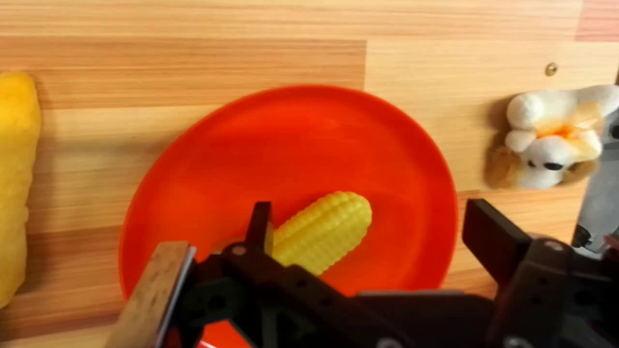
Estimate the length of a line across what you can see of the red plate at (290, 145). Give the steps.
Actual size ≈ 17.9 cm
Opposite edges: (135, 193), (454, 188)
Apparent size = √((454 − 135)² + (193 − 188)²) = 319 px
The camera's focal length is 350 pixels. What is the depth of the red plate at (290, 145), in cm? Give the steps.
Depth = focal length × actual size ÷ apparent size = 350 × 17.9 ÷ 319 = 19.6 cm
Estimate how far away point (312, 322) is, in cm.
7.9
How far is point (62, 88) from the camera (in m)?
0.167
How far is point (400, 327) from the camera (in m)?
0.084
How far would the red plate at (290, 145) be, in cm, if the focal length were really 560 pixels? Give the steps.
Depth = focal length × actual size ÷ apparent size = 560 × 17.9 ÷ 319 = 31.4 cm
